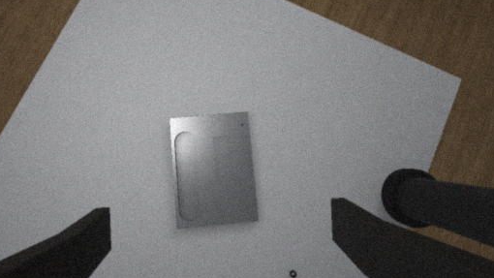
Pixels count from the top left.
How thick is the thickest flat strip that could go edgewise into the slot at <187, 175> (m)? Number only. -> 0.034
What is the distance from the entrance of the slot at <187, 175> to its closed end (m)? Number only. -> 0.012
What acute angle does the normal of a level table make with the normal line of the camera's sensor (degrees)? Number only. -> 7
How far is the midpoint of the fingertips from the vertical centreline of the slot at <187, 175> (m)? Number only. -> 0.049
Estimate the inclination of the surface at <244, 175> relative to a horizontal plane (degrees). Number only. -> 0
